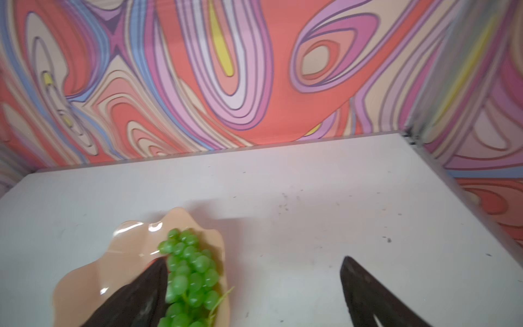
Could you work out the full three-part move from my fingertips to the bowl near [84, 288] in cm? Left: 24.8 cm; down: 19.2 cm; forward: 10.4 cm.
